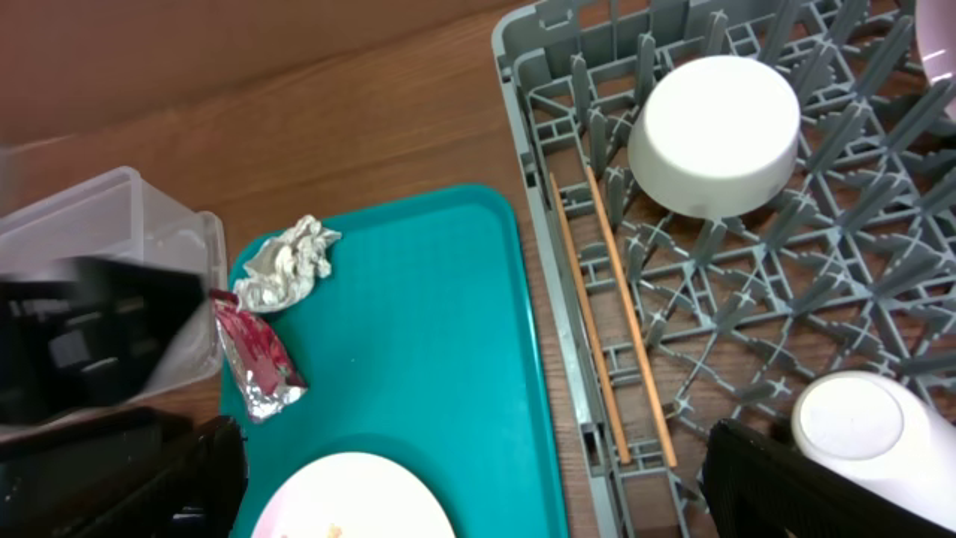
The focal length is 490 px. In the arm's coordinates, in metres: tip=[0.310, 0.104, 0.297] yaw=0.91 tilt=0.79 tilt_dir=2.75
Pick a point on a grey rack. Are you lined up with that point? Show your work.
Grey rack: at (792, 292)
Going straight down, the gripper lands at: (574, 434)
Gap right in the image ~ 0.165 m
Gap up in the image ~ 0.100 m
Image right, in the arm's axes = (cos(yaw), sin(yaw)) = (cos(0.91), sin(0.91)) = (0.614, 0.790)
Image up, in the arm's axes = (-sin(yaw), cos(yaw)) = (-0.790, 0.614)
Move = gap right * image right + gap up * image up = 0.165 * (0.614, 0.790) + 0.100 * (-0.790, 0.614) = (0.022, 0.192) m
Target = tip + move = (0.310, 0.104) + (0.022, 0.192) = (0.332, 0.296) m
Length of the move = sqrt(0.022**2 + 0.192**2) = 0.193 m
Lined up (within 0.02 m)? 0.193 >= 0.02, so no
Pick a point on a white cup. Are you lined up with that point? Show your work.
White cup: at (714, 133)
Going straight down, the gripper lands at: (574, 434)
Gap right in the image ~ 0.110 m
Gap up in the image ~ 0.193 m
Image right, in the arm's axes = (cos(yaw), sin(yaw)) = (cos(0.91), sin(0.91)) = (0.614, 0.790)
Image up, in the arm's axes = (-sin(yaw), cos(yaw)) = (-0.790, 0.614)
Move = gap right * image right + gap up * image up = 0.110 * (0.614, 0.790) + 0.193 * (-0.790, 0.614) = (-0.085, 0.205) m
Target = tip + move = (0.310, 0.104) + (-0.085, 0.205) = (0.225, 0.309) m
Length of the move = sqrt((-0.085)**2 + 0.205**2) = 0.222 m
Lined up (within 0.02 m)? 0.222 >= 0.02, so no
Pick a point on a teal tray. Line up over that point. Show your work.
Teal tray: at (407, 335)
Going straight down, the gripper lands at: (574, 434)
Gap right in the image ~ -0.146 m
Gap up in the image ~ 0.083 m
Image right, in the arm's axes = (cos(yaw), sin(yaw)) = (cos(0.91), sin(0.91)) = (0.614, 0.790)
Image up, in the arm's axes = (-sin(yaw), cos(yaw)) = (-0.790, 0.614)
Move = gap right * image right + gap up * image up = -0.146 * (0.614, 0.790) + 0.083 * (-0.790, 0.614) = (-0.155, -0.064) m
Target = tip + move = (0.310, 0.104) + (-0.155, -0.064) = (0.155, 0.040) m
Length of the move = sqrt((-0.155)**2 + (-0.064)**2) = 0.168 m
Lined up before the move (within 0.02 m)? 0.168 >= 0.02, so no
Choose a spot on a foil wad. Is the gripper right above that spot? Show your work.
Foil wad: at (287, 263)
Going straight down, the gripper lands at: (574, 434)
Gap right in the image ~ -0.260 m
Gap up in the image ~ 0.152 m
Image right, in the arm's axes = (cos(yaw), sin(yaw)) = (cos(0.91), sin(0.91)) = (0.614, 0.790)
Image up, in the arm's axes = (-sin(yaw), cos(yaw)) = (-0.790, 0.614)
Move = gap right * image right + gap up * image up = -0.260 * (0.614, 0.790) + 0.152 * (-0.790, 0.614) = (-0.280, -0.112) m
Target = tip + move = (0.310, 0.104) + (-0.280, -0.112) = (0.030, -0.008) m
Length of the move = sqrt((-0.280)**2 + (-0.112)**2) = 0.302 m
Lined up (within 0.02 m)? 0.302 >= 0.02, so no
